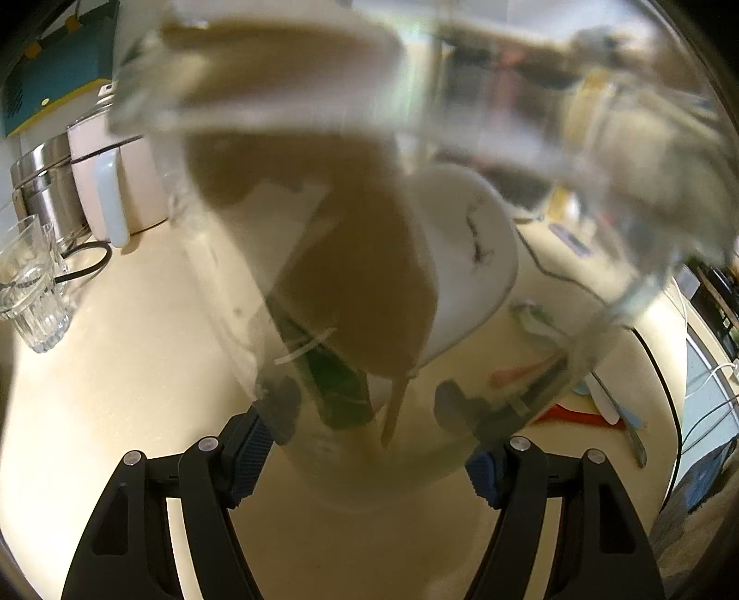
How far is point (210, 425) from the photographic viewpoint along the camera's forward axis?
13.6 cm

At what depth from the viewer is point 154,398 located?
0.457 feet

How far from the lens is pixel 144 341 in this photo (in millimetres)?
169

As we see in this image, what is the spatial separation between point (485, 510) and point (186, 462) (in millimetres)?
140

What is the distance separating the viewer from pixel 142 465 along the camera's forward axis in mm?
61

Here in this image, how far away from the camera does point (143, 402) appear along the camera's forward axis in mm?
135

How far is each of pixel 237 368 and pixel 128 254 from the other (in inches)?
9.52

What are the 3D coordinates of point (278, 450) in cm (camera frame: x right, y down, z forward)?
(-4.5, 7.3, 13.3)

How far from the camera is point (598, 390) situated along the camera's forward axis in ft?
0.573

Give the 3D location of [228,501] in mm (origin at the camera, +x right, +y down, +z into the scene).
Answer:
(-40, 57, 65)

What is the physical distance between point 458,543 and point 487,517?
2.2cm

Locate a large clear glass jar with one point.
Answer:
(351,462)

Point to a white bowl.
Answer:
(467,259)

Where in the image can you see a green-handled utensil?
(342, 388)

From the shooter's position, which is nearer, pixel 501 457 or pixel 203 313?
pixel 501 457

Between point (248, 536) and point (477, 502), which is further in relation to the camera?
point (477, 502)

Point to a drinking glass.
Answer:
(33,286)

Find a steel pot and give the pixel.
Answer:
(46, 185)

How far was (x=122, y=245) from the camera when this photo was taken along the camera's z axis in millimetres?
238

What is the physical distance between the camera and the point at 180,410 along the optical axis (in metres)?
0.138

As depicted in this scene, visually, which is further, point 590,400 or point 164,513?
point 590,400

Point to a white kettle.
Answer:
(116, 185)

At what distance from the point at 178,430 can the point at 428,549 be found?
0.485 ft
